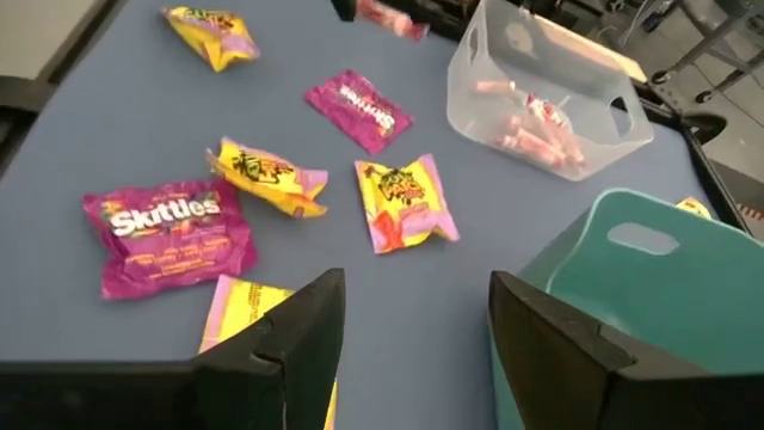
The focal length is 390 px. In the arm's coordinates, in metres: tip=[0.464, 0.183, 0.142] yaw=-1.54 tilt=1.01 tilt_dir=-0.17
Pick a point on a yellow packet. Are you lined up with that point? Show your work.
Yellow packet: at (213, 31)
Where the gripper would land, going straight down: (325, 388)
Offset right in the image: about -0.120 m
Offset up in the image: about 0.246 m
Image right, in the arm's axes = (cos(yaw), sin(yaw)) = (cos(-1.54), sin(-1.54)) = (0.031, -1.000)
Image up, in the arm's axes = (-sin(yaw), cos(yaw)) = (1.000, 0.031)
Move = offset right * image right + offset up * image up = -0.120 * (0.031, -1.000) + 0.246 * (1.000, 0.031) = (0.242, 0.128) m
New position = tip + move = (0.464, 0.183) + (0.242, 0.128) = (0.706, 0.311) m
Length of the move = sqrt(0.242^2 + 0.128^2) = 0.274 m
Lined up (within 0.02 m)? 0.274 >= 0.02, so no
